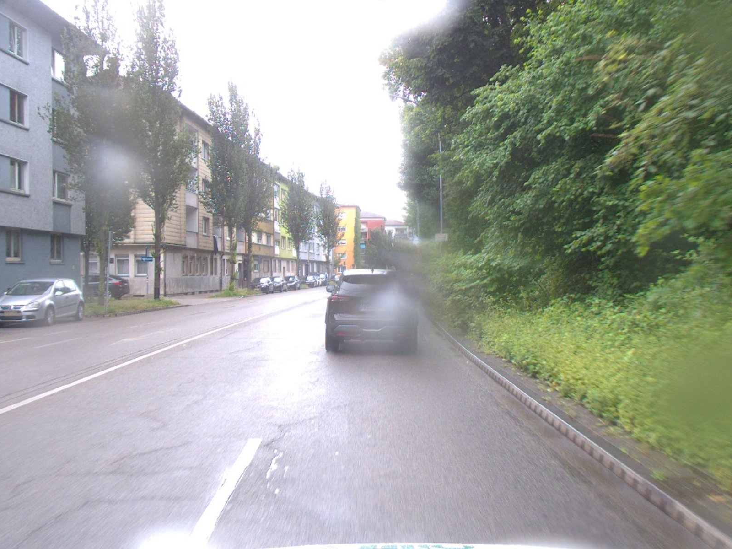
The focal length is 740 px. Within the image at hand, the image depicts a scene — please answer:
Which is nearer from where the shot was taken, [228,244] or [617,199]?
[617,199]

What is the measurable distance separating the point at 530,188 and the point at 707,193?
10416mm

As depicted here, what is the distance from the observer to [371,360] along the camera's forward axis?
527 inches

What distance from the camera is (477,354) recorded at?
1318 cm

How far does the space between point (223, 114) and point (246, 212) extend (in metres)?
8.51

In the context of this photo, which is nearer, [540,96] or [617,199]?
[617,199]

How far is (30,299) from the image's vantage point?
77.5 ft

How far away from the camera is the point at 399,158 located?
47136 mm

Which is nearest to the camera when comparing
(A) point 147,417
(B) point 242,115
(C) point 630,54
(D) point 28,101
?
(C) point 630,54

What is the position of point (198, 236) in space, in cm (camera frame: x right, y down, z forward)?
(-1307, -283, 5784)

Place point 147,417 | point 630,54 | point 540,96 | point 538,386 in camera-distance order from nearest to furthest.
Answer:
1. point 630,54
2. point 147,417
3. point 538,386
4. point 540,96

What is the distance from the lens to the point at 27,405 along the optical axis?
8.67m

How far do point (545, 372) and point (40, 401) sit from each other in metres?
6.31

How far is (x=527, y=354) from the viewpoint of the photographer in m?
10.6

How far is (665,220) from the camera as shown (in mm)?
5752

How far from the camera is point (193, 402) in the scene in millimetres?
8807

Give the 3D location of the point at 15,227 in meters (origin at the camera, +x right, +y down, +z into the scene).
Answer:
(-14.45, -1.86, 30.73)

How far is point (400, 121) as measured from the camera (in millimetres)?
46068

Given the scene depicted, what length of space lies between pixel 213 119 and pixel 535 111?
1678 inches

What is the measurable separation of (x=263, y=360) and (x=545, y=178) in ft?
20.6

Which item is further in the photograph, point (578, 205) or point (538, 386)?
point (578, 205)

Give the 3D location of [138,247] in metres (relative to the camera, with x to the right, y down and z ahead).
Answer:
(-15.45, -1.73, 50.39)

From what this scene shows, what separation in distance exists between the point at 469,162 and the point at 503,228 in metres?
2.72
